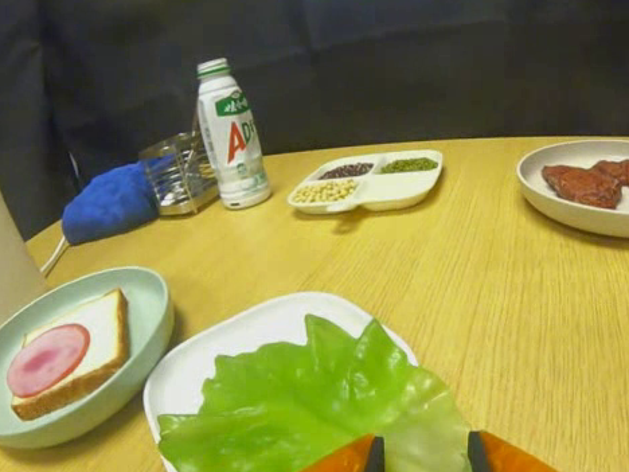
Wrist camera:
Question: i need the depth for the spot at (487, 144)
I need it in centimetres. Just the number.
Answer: 57.9

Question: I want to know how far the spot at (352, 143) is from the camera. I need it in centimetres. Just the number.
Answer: 75.7

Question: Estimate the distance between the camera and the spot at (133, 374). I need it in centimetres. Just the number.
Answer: 23.4

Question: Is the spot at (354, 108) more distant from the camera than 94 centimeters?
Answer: no

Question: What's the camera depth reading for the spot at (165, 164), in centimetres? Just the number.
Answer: 57.2

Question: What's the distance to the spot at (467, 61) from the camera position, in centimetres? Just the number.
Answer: 59.0

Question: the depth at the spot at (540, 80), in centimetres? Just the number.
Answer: 53.3

